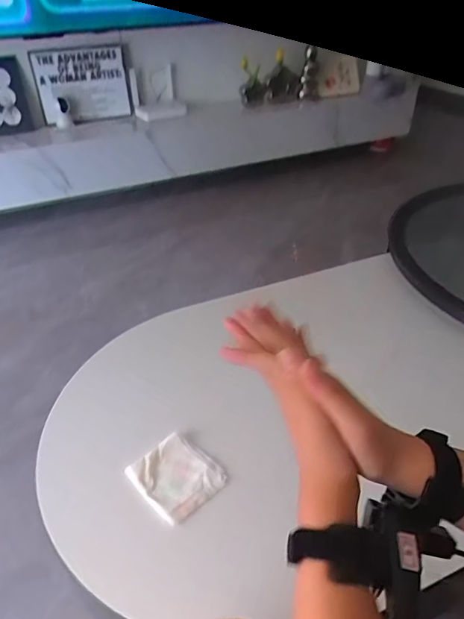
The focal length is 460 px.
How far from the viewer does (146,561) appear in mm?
516

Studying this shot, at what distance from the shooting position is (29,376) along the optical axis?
1311 mm

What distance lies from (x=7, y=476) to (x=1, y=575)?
0.218 metres

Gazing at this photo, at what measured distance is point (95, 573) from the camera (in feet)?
1.669

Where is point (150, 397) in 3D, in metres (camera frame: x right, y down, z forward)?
(-0.153, 0.164, 0.864)

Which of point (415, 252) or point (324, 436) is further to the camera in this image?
point (415, 252)

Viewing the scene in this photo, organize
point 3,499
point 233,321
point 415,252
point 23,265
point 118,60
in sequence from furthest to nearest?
1. point 23,265
2. point 118,60
3. point 415,252
4. point 3,499
5. point 233,321

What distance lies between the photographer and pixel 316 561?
310 millimetres

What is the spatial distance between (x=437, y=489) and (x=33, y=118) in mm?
1880

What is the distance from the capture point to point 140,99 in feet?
5.724

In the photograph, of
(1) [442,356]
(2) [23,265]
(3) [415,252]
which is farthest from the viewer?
(2) [23,265]

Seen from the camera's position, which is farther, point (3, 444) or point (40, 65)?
point (40, 65)

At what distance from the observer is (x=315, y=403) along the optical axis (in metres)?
0.325

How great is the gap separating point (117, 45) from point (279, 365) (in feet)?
5.236

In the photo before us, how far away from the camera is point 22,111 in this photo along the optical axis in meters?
1.701

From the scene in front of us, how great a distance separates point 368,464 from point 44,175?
169.1cm

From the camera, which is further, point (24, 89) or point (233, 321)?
point (24, 89)

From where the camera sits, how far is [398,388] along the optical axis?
32.30 inches

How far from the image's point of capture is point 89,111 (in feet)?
5.772

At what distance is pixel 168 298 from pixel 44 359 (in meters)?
0.441

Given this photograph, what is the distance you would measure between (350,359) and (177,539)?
0.417 meters

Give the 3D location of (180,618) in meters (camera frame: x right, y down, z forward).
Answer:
(-0.052, 0.318, 0.473)

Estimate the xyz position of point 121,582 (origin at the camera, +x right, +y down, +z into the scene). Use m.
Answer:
(-0.120, 0.295, 0.499)
